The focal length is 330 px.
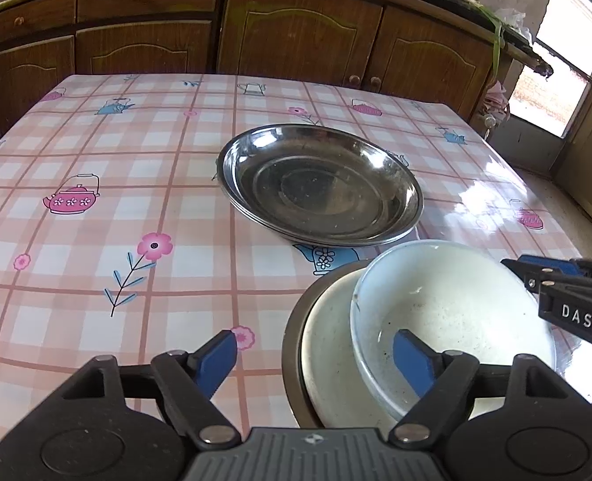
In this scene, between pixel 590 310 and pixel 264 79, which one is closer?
pixel 590 310

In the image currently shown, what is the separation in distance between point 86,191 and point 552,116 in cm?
242.7

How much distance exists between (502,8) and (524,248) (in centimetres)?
133.5

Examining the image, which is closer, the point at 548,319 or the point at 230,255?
the point at 548,319

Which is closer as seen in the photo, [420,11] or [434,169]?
[434,169]

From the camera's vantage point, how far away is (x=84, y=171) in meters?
0.318

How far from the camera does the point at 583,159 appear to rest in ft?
5.136

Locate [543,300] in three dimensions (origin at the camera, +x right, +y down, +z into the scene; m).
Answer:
(0.126, 0.029, 0.131)

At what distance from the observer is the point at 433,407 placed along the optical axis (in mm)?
64

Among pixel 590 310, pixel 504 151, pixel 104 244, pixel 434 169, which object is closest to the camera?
pixel 590 310

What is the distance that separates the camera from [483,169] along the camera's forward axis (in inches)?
19.42

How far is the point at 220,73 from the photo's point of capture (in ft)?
2.414

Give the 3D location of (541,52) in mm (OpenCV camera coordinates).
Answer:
(1366, -1114, 1263)

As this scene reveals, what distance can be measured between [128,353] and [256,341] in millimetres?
91

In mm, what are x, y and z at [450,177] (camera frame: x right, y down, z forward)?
(229, -98, 451)

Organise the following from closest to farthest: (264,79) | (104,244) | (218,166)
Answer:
(104,244), (218,166), (264,79)

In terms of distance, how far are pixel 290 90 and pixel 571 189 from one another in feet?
7.369

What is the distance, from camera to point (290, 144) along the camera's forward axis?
1.263ft

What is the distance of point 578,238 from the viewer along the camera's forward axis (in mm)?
1356

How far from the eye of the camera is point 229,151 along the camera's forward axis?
12.94 inches

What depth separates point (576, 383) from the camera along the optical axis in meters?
0.218

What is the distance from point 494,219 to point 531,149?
1.935 metres

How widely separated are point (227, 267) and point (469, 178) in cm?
40.0
